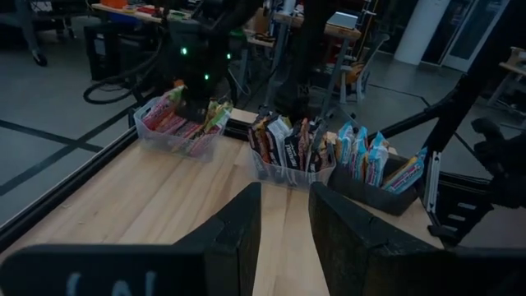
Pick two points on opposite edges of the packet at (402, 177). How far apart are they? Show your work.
Real size ≈ 9.7 cm
Endpoints: (387, 190), (424, 161)
Apparent size = √((424 - 387)² + (190 - 161)²) = 47 px
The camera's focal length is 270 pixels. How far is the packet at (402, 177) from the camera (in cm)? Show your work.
Depth = focal length · real size / apparent size = 270 · 9.7 / 47 = 55.7 cm
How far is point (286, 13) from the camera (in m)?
2.408
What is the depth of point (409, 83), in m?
4.692
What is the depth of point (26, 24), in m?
2.772
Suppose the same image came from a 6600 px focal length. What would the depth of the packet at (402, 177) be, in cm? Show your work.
Depth = focal length · real size / apparent size = 6600 · 9.7 / 47 = 1362.1 cm
